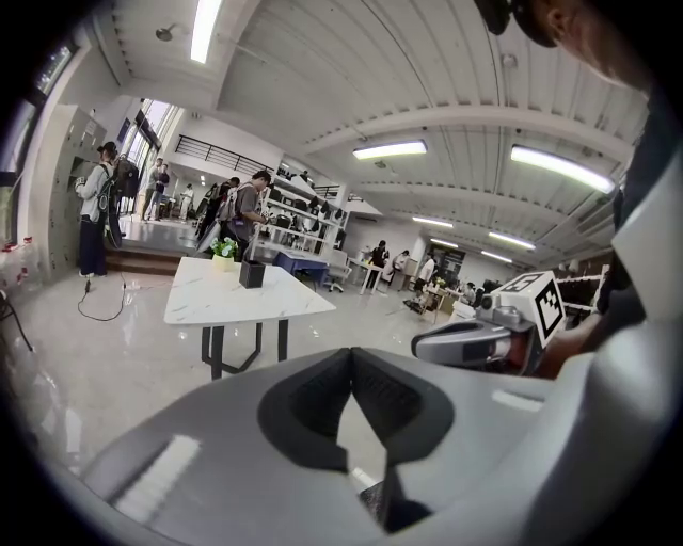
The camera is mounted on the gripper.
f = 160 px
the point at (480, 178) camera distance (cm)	203.9
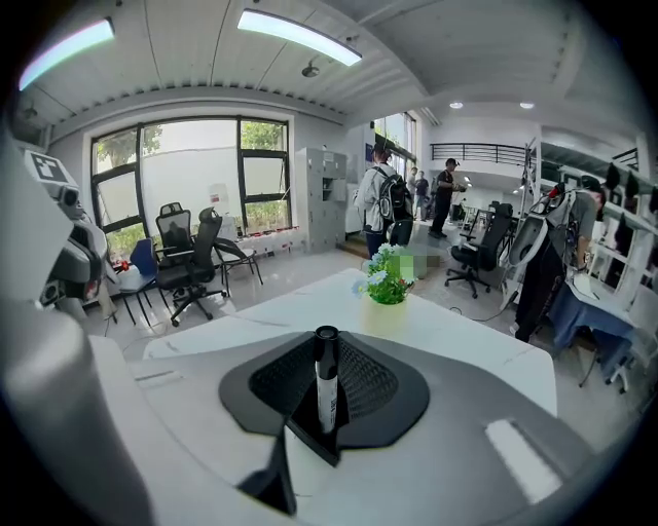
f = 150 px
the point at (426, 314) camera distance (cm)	35.2
